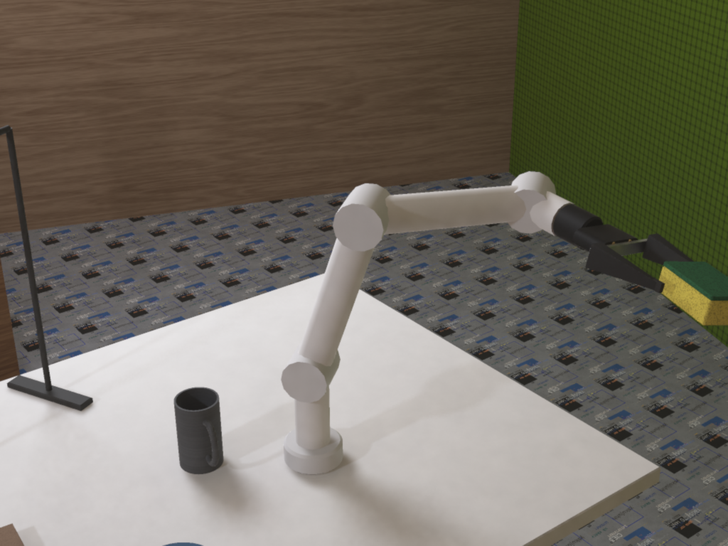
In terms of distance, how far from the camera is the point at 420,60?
16.322ft

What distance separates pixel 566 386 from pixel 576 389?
0.037 metres

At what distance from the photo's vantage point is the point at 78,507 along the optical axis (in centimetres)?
153.7

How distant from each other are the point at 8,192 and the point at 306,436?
11.245ft

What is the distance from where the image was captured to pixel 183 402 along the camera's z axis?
161.2 centimetres

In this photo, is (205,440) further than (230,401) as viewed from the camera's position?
No

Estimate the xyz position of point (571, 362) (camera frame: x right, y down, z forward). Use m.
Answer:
(0.719, 0.310, 3.718)

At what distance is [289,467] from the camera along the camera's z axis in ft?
5.294

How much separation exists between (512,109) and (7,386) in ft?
12.448

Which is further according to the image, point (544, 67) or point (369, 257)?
point (544, 67)

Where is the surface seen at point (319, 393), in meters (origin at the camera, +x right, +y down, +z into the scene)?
(-0.064, 0.173, 1.540)

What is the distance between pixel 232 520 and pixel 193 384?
0.373 m

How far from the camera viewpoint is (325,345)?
1.517 metres

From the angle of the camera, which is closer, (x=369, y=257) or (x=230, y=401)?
(x=369, y=257)

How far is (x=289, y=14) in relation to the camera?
4692mm

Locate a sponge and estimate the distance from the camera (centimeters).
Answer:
(697, 291), 131.5 centimeters

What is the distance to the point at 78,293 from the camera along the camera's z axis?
13.737 feet

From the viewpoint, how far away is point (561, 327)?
3.940m
